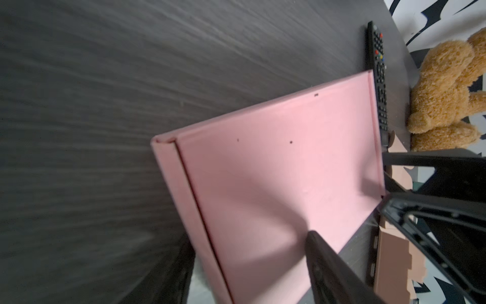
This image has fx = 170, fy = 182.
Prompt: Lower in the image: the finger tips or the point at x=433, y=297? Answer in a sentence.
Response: The point at x=433, y=297 is lower in the image.

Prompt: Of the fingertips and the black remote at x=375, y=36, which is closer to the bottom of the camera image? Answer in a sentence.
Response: The fingertips are nearer the bottom of the camera image than the black remote at x=375, y=36.

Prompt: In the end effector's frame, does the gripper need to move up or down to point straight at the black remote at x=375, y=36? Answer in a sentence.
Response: Move the gripper up.

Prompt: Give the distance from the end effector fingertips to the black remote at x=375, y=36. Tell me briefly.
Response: Roughly 12.7 inches.

